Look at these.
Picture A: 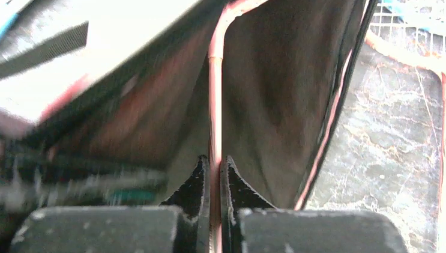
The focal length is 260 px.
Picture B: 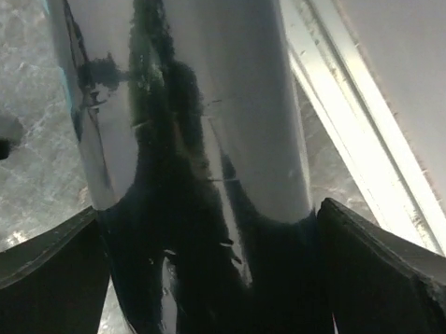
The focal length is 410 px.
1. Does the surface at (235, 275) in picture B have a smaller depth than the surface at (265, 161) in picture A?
Yes
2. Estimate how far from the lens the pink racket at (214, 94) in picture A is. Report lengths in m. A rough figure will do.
0.13
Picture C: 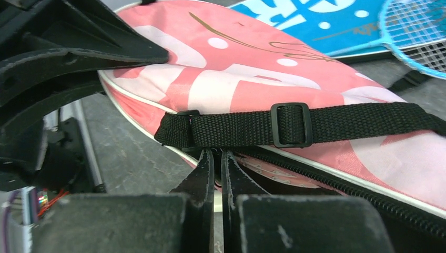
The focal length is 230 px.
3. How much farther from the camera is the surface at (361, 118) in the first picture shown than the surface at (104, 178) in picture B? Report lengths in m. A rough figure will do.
0.10
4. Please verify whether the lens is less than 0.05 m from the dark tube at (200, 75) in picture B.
No
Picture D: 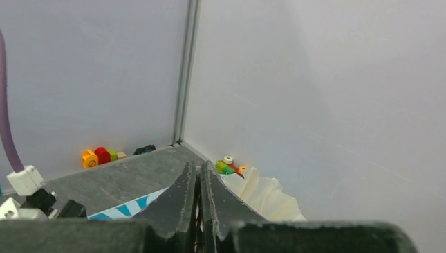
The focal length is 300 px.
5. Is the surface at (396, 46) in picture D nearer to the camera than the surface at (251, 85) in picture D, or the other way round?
surface at (396, 46) in picture D
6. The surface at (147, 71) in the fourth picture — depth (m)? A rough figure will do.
0.89
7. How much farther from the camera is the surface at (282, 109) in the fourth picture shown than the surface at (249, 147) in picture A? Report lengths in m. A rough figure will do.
0.56
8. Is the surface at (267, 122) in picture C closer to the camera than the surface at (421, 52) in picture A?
Yes
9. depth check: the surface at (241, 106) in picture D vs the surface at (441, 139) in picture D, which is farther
surface at (241, 106) in picture D
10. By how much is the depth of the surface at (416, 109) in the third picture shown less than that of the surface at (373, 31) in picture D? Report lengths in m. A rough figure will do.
0.47
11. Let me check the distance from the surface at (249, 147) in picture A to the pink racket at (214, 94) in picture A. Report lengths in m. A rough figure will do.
0.08
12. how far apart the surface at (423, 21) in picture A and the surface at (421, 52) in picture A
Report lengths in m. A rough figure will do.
0.03
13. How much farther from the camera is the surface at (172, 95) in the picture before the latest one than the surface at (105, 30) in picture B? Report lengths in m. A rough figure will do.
0.05
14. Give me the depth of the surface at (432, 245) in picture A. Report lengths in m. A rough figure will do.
0.19
